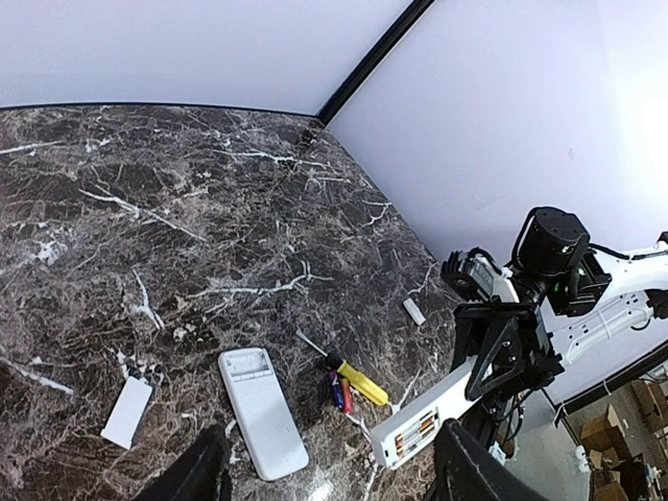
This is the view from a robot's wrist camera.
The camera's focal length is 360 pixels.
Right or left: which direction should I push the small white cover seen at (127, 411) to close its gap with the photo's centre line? Right.
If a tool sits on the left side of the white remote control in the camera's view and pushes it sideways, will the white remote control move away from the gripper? Yes.
